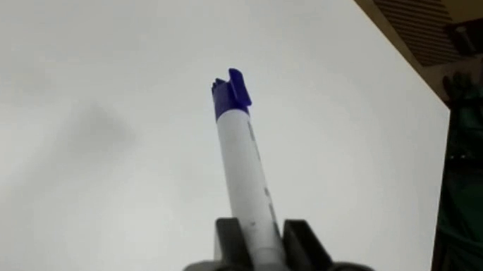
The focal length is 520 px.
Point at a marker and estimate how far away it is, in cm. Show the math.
Pixel: (247, 163)
Opposite edges: (226, 184), (264, 175)
Size in pixels = sqrt((264 - 226)^2 + (184 - 175)^2) = 39 px
True size: about 1.4 cm
Distance from the camera = focal length * true size / size in pixels = 520 * 1.4 / 39 = 18.7 cm
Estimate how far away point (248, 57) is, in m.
0.39
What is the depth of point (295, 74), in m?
0.43
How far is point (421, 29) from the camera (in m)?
2.11
